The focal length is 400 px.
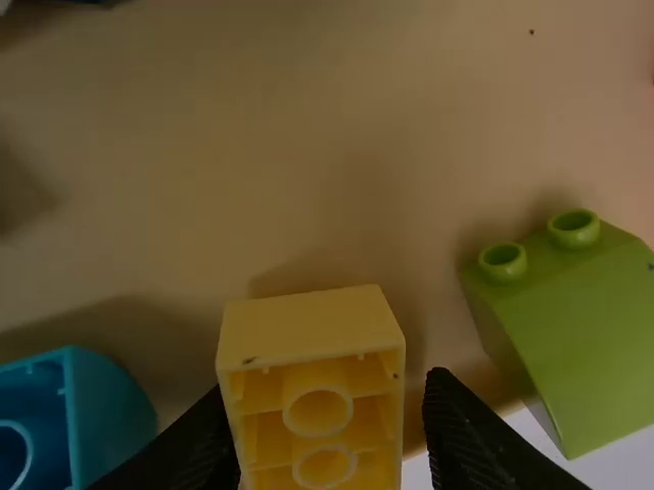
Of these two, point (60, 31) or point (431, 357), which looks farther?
point (431, 357)

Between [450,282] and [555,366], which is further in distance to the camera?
[450,282]

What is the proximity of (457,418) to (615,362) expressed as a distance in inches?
1.17

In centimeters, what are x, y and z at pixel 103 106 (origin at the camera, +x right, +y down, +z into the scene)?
(-4.0, -2.4, 6.7)

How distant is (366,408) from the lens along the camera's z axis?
0.079 meters

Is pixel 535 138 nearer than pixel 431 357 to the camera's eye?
Yes

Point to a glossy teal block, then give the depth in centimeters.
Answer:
(113, 418), 7.3 centimeters

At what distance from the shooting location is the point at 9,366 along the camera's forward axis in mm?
65

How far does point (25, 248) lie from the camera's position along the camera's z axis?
0.246ft

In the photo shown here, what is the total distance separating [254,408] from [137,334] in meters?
0.035

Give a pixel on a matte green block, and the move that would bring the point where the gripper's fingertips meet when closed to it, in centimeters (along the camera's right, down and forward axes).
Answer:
(602,326), offset (4.8, -2.0, -2.3)

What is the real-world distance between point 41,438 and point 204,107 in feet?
0.200

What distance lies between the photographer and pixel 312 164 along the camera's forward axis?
7.6 cm

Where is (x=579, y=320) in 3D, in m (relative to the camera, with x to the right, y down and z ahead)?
(0.045, 0.013, 0.072)

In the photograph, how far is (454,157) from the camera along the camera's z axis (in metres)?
0.080

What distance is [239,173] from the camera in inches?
2.97

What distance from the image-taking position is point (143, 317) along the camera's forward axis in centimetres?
8.5

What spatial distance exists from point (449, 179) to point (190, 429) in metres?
0.067

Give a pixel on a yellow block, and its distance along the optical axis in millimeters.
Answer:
[312,326], 73 millimeters

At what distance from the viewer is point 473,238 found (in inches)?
3.49
